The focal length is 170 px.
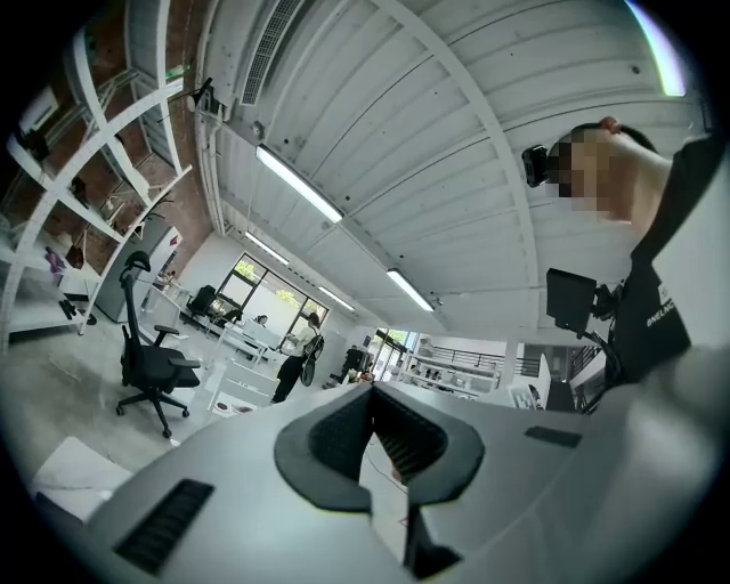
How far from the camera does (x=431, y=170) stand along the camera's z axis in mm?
1289

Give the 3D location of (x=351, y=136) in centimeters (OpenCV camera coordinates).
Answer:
(-14.2, -142.7, 123.9)

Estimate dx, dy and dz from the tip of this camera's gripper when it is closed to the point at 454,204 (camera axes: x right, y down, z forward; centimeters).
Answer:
(83.3, -91.5, 135.0)

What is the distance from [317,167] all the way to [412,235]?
1.303m

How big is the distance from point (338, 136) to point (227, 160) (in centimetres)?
179.8

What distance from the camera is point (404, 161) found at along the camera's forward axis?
1302mm

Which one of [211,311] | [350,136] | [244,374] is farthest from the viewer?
[211,311]

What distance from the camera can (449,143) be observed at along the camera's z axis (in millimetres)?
1048

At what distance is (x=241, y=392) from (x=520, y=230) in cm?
267.8

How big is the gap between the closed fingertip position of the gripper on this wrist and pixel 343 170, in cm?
195.4

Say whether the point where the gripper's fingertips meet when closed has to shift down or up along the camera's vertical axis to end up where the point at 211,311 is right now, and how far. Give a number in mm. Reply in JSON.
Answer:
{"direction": "down", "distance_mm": 363}

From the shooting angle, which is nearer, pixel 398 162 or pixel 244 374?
pixel 244 374

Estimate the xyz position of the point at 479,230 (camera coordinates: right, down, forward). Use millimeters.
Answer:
(1167, -654, 1558)

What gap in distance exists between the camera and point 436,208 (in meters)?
1.560

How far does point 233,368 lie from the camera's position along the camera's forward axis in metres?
0.823

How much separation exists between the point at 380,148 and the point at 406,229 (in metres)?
0.900

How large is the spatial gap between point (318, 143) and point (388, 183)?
813 mm

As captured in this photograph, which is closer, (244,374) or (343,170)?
(244,374)

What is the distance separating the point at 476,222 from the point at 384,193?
3.210ft

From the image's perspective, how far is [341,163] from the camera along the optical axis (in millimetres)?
1486

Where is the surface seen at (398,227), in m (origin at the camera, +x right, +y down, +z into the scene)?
(0.359, -0.766, 1.906)

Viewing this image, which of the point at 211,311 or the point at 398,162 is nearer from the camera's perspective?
the point at 398,162

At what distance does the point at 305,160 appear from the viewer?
1520 mm

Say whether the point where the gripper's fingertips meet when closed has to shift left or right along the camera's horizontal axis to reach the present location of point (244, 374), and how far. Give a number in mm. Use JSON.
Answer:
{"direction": "left", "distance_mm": 747}

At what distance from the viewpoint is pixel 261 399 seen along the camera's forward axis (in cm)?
88.7

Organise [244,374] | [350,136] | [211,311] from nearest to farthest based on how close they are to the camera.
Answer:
[244,374] → [350,136] → [211,311]

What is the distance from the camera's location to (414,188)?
4.861 feet
